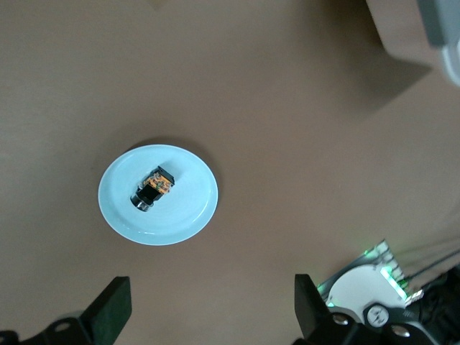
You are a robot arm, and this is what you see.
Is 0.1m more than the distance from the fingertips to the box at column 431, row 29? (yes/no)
No
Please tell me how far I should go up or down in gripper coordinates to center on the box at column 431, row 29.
Up: 0.203m
